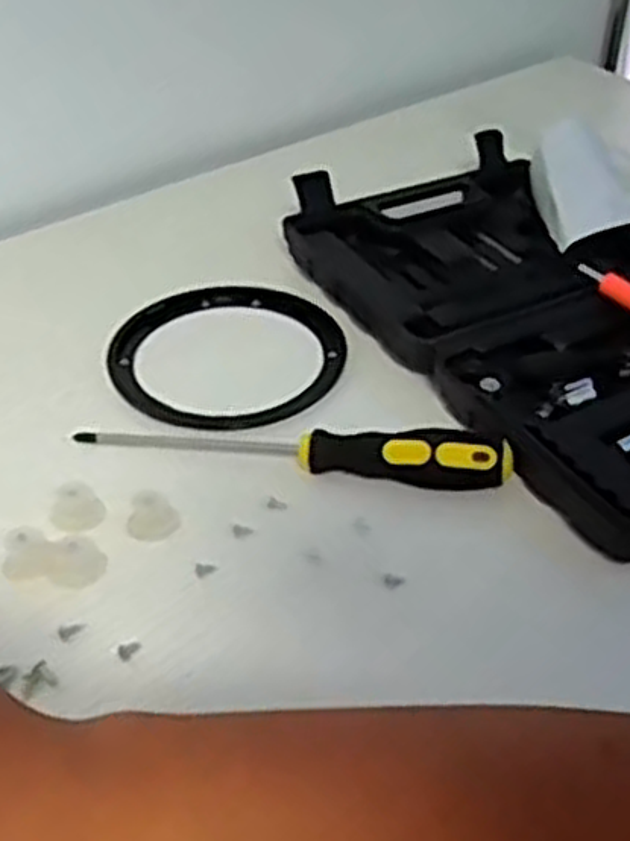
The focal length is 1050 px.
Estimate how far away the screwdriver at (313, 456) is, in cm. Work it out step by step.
Edges: (74, 442), (507, 444)
Actual size across the view ≈ 22.1 cm
Size in the image = √((507 - 74)² + (444 - 442)²) = 433 px
Depth = focal length · actual size / size in the image = 1050 · 22.1 / 433 = 53.6 cm
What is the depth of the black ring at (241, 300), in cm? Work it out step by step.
Edges: (105, 359), (347, 358)
Actual size across the view ≈ 14.0 cm
Size in the image = √((347 - 105)² + (359 - 358)²) = 242 px
Depth = focal length · actual size / size in the image = 1050 · 14.0 / 242 = 60.7 cm
